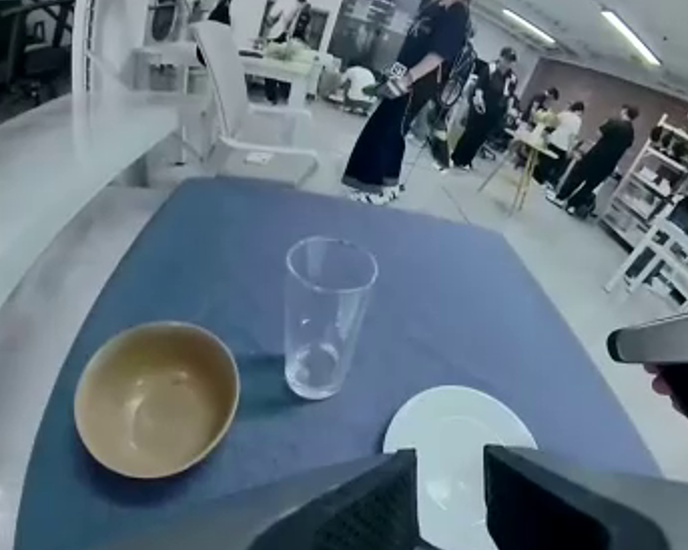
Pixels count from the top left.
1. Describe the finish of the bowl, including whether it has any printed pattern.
Smooth and plain tan, no printed pattern
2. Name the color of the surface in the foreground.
Blue
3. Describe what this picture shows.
A bowl, a clear glass and a white plate sit on a table in front of a gripper, with several people standing and working in a bright room behind.
4. As seen in the photo, which lies farther from the camera: pixel (x=600, y=195) or the plate located at (x=456, y=438)?
Pixel (x=600, y=195).
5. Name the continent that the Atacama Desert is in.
The Atacama Desert is in South America.
